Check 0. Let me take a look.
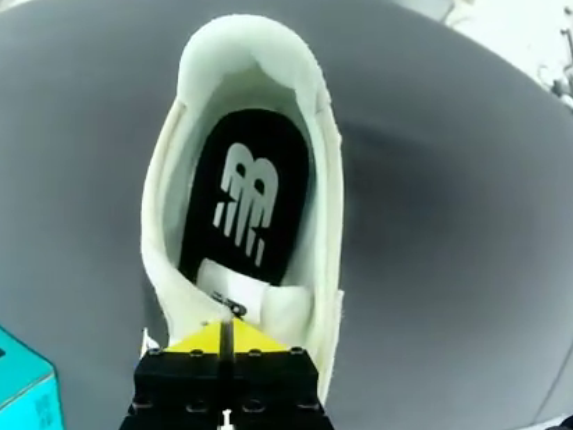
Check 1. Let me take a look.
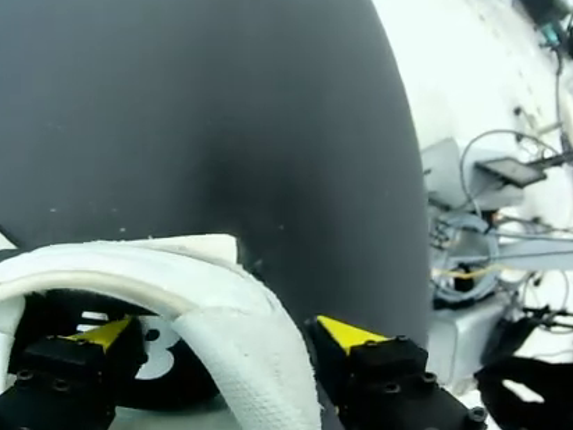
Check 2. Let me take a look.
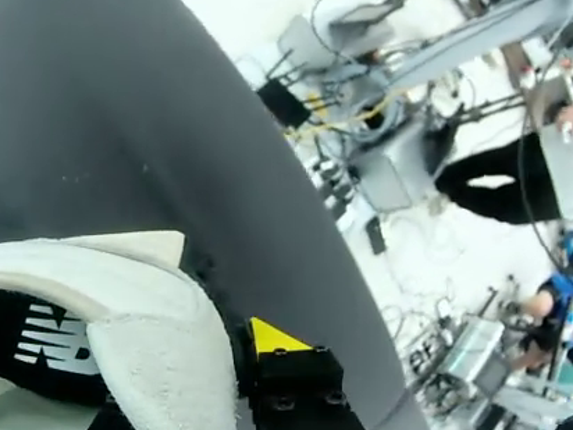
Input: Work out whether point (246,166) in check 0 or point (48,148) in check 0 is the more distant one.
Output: point (48,148) in check 0
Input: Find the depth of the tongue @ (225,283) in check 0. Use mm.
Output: Its depth is about 125 mm.
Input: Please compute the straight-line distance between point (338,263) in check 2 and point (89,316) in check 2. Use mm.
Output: It comes to 265 mm.
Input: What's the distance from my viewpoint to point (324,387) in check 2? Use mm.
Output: Roughly 83 mm.
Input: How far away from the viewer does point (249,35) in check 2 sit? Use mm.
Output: 1090 mm from the camera.
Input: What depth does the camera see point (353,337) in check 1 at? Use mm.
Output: I'd estimate 93 mm.
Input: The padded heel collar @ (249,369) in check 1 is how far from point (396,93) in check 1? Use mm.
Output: The distance is about 208 mm.
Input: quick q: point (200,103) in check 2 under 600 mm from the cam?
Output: yes
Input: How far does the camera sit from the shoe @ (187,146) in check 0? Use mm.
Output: Around 114 mm.
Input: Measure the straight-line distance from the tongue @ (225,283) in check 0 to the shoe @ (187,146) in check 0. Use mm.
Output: approx 62 mm
